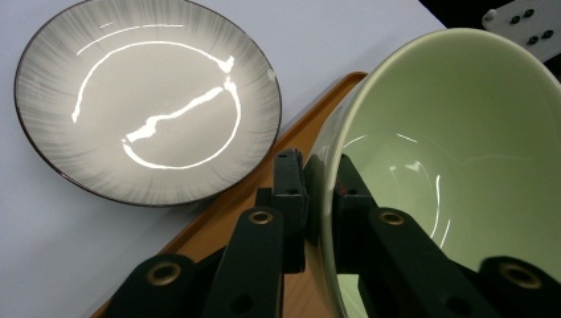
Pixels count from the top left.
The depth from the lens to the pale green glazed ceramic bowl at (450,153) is 13 cm.
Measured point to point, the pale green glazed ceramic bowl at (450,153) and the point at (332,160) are 9 cm apart.
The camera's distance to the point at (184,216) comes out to 22 cm.
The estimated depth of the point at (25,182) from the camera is 19 cm.
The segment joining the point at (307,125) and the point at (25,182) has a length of 22 cm.
